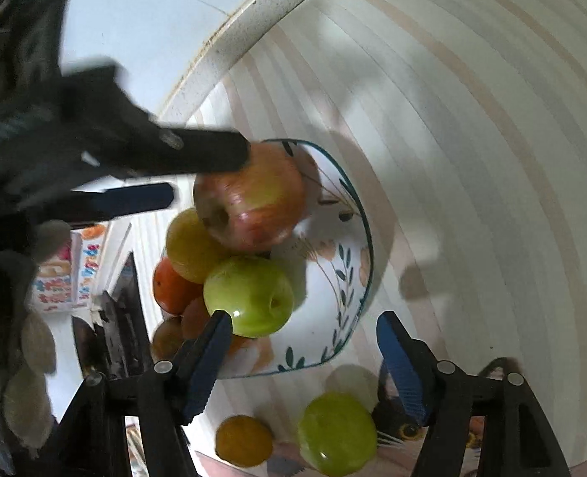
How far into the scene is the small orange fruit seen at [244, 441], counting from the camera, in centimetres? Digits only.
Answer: 17.2
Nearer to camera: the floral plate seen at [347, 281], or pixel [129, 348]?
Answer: floral plate seen at [347, 281]
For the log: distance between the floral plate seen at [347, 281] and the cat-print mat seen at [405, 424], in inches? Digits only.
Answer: 4.1
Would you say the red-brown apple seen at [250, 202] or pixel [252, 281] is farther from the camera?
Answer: pixel [252, 281]
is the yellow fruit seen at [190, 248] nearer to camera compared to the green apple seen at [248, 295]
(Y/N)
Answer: N
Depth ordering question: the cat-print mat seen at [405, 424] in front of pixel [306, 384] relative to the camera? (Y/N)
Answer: Y
